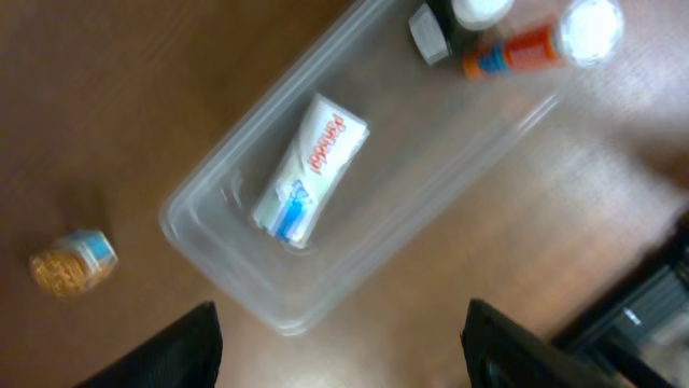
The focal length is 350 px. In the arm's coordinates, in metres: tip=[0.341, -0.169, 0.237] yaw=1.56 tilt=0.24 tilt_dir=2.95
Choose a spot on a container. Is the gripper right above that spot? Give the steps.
Container: pixel (448, 122)
Where the gripper would land: (334, 180)
Gap right in the image ≈ 0.107 m
Gap up in the image ≈ 0.050 m
Image right, in the arm's axes = (cos(yaw), sin(yaw)) = (cos(1.56), sin(1.56)) = (0.011, 1.000)
Image up, in the arm's axes = (-sin(yaw), cos(yaw)) = (-1.000, 0.011)
Move = gap right · image right + gap up · image up = 0.107 · (0.011, 1.000) + 0.050 · (-1.000, 0.011) = (-0.049, 0.108) m
Target = tip + move = (0.341, -0.169) + (-0.049, 0.108) = (0.292, -0.061) m
Length of the move = √((-0.049)² + 0.108²) = 0.119 m
Lined up (within 0.02 m)? 0.119 ≥ 0.02, so no
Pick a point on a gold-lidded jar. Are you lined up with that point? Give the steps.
Gold-lidded jar: pixel (70, 267)
Where the gripper would land: (334, 180)
Gap right in the image ≈ -0.223 m
Gap up in the image ≈ -0.073 m
Image right, in the arm's axes = (cos(yaw), sin(yaw)) = (cos(1.56), sin(1.56)) = (0.011, 1.000)
Image up, in the arm's axes = (-sin(yaw), cos(yaw)) = (-1.000, 0.011)
Move = gap right · image right + gap up · image up = -0.223 · (0.011, 1.000) + (-0.073) · (-1.000, 0.011) = (0.071, -0.224) m
Target = tip + move = (0.341, -0.169) + (0.071, -0.224) = (0.412, -0.393) m
Length of the move = √(0.071² + (-0.224)²) = 0.235 m
Lined up (within 0.02 m)? 0.235 ≥ 0.02, so no
